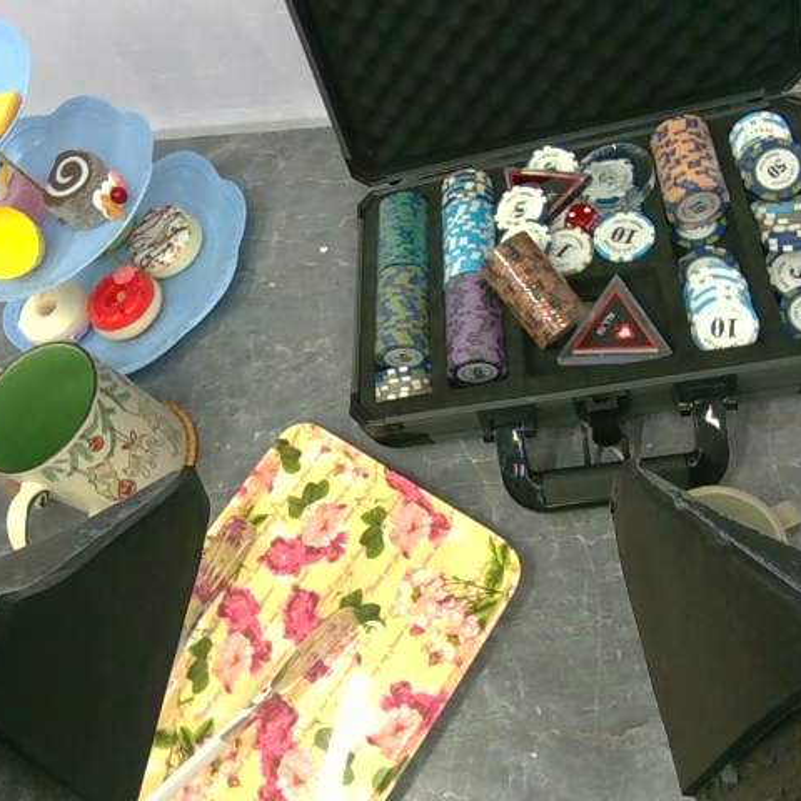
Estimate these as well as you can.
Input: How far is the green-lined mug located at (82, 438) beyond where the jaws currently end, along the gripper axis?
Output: About 0.200 m
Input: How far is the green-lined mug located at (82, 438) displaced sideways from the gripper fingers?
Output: 0.218 m left
